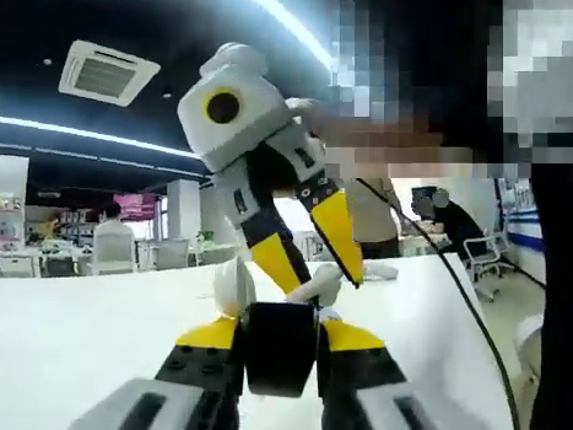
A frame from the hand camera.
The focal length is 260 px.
**is the white earbud at column 317, row 284 closer than 22 centimeters to the camera
(yes/no)**
Yes

**Quick one: the surface at column 296, row 39 nearer the lens than the surface at column 276, row 307? (yes/no)**
No

**Taking depth into account, what's the distance between the dark earbud case at column 280, row 349 and the white earbud at column 317, row 284?**
4.0 centimeters

**Would the dark earbud case at column 280, row 349 be more than 4 centimeters from the camera in this shot? (yes/no)**
Yes

